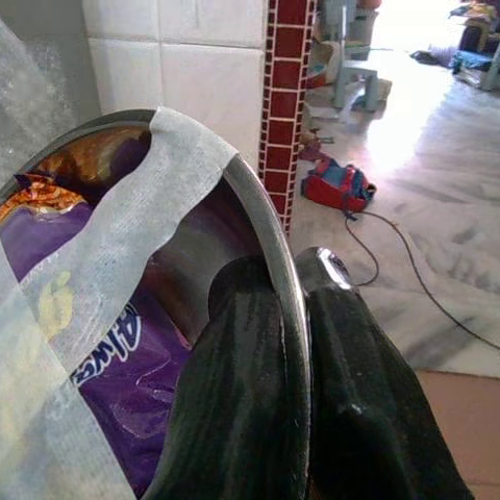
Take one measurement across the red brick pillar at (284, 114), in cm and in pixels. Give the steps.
True size ≈ 7.1 cm
Edges: (262, 112), (301, 116)
Apparent size = √((301 - 262)² + (116 - 112)²) = 39 px
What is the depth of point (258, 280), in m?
0.080
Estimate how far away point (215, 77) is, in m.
0.742
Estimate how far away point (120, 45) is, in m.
0.727
